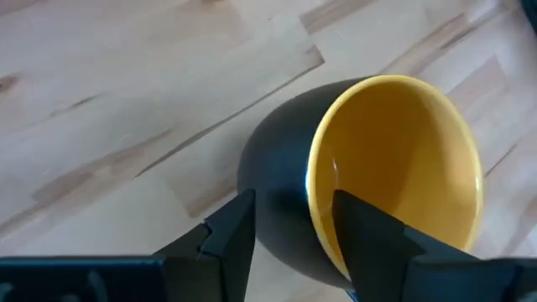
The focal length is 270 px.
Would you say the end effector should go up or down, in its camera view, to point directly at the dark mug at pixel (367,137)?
up
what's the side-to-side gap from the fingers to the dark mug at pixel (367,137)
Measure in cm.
right by 4.6 centimetres
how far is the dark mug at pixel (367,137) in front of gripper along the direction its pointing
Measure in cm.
5.4 centimetres
